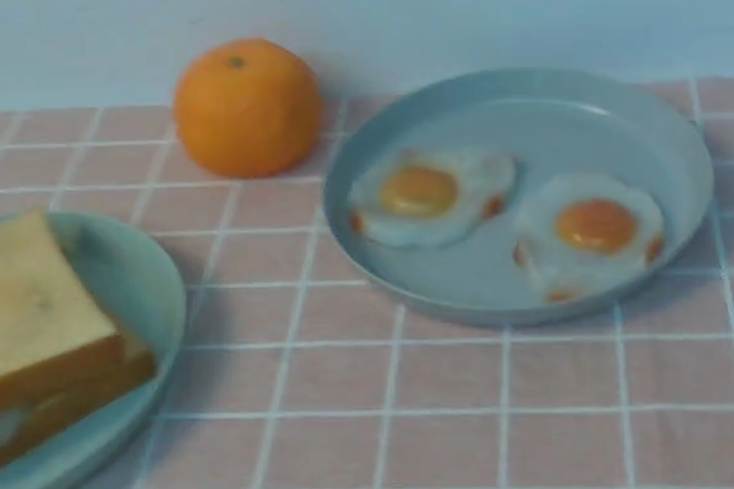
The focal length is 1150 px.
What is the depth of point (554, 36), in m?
0.609
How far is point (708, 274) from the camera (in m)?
0.504
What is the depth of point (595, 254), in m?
0.513
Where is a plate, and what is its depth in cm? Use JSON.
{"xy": [580, 123], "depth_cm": 59.0}
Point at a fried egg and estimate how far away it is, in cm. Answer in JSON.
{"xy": [428, 192], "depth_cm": 55.8}
